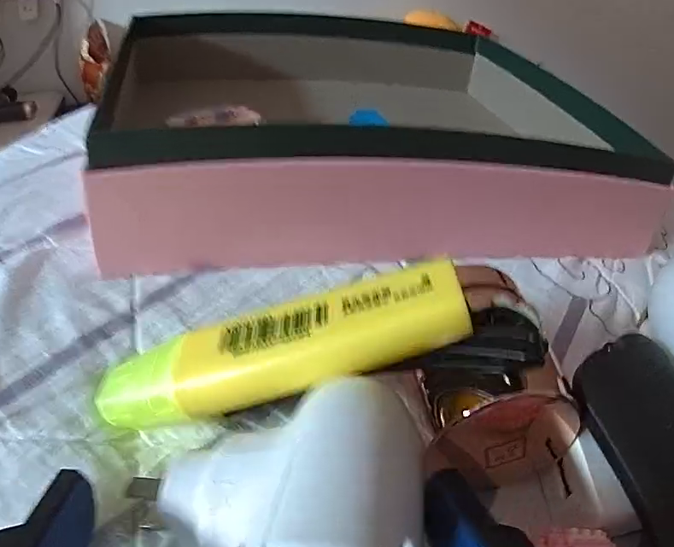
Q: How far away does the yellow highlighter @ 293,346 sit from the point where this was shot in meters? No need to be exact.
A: Around 0.12 meters
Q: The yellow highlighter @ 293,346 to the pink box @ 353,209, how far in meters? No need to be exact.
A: Around 0.09 meters
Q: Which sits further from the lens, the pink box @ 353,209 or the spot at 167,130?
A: The pink box @ 353,209
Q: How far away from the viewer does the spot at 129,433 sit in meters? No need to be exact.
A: Around 0.13 meters
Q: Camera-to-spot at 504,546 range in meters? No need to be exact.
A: Around 0.08 meters
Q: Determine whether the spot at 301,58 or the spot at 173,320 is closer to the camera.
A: The spot at 173,320
